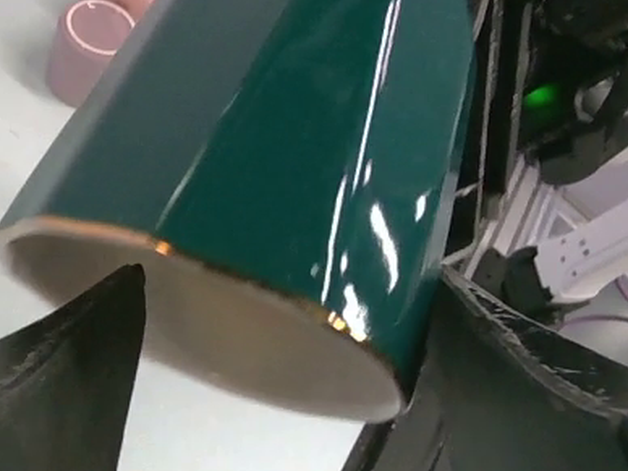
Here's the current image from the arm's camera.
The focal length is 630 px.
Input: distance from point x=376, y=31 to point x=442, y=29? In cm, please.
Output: Approximately 2.2 cm.
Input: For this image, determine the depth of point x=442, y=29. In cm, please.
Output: The camera is 13.9 cm from point x=442, y=29.
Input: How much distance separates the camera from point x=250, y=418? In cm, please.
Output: I'd estimate 61.0 cm.
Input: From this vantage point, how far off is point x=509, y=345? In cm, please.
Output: Around 9.5 cm.
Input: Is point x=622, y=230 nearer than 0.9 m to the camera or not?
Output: yes
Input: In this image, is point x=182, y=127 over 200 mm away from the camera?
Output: no
